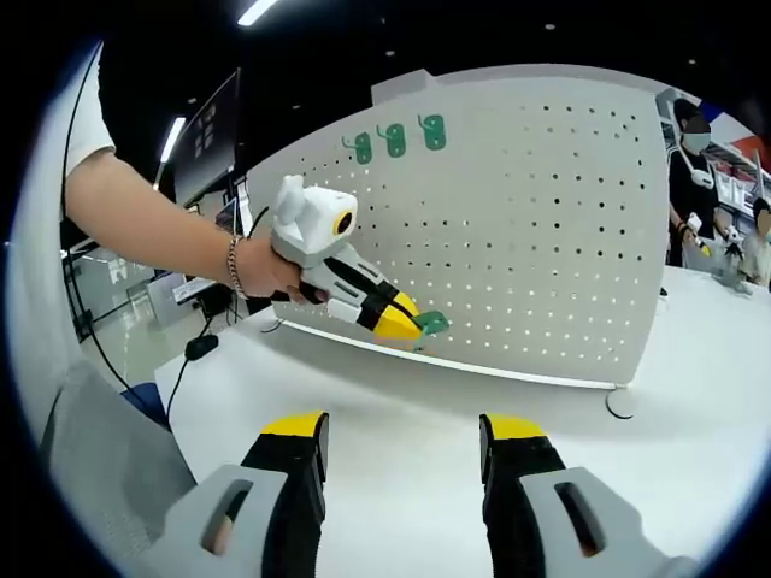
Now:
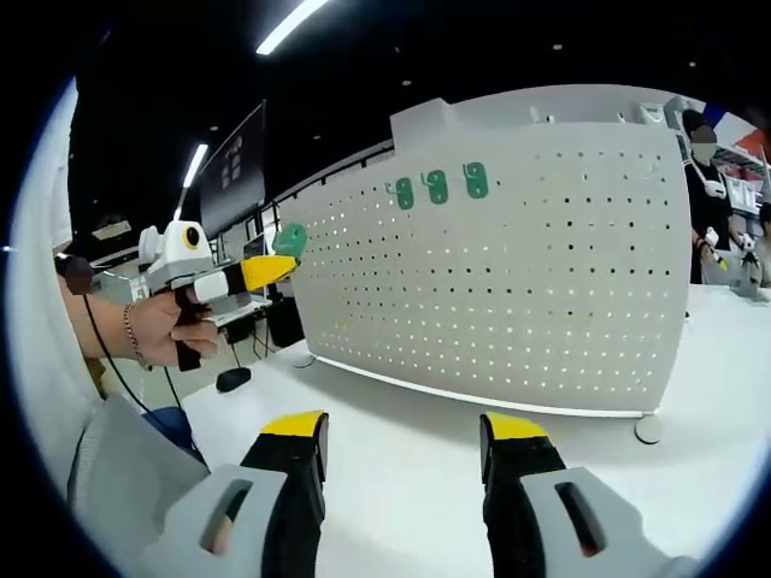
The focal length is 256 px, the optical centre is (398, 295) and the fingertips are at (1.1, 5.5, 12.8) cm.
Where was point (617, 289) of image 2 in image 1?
[587, 248]
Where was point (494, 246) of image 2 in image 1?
[453, 199]
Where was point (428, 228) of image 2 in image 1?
[385, 182]
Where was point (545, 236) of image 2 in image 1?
[507, 189]
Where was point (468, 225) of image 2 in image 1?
[426, 178]
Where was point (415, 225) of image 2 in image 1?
[372, 180]
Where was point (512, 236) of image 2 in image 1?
[473, 189]
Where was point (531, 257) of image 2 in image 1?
[493, 211]
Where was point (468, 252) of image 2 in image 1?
[424, 205]
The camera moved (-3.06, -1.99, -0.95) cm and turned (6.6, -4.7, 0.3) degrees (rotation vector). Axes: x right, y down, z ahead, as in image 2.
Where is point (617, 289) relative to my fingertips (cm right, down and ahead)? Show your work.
Match in image 1: (587, 248)
Lens distortion: too large to triangulate
Depth by eye ≈ 20.8 cm
Right of the camera ≈ 24.5 cm
Down from the camera ≈ -0.7 cm
From the fingertips = (right, down, depth) - fingertips = (24.5, -0.7, 20.8) - (1.1, 5.5, 12.8) = (23.4, -6.2, 8.0) cm
Between the fingers? no
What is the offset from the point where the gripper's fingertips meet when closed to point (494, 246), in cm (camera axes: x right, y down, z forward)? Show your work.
Match in image 1: (453, 199)
Lens distortion: too large to triangulate
Depth by eye ≈ 28.5 cm
Right of the camera ≈ 11.4 cm
Down from the camera ≈ -5.9 cm
From the fingertips = (right, down, depth) - fingertips = (11.4, -5.9, 28.5) - (1.1, 5.5, 12.8) = (10.3, -11.4, 15.7) cm
Between the fingers? no
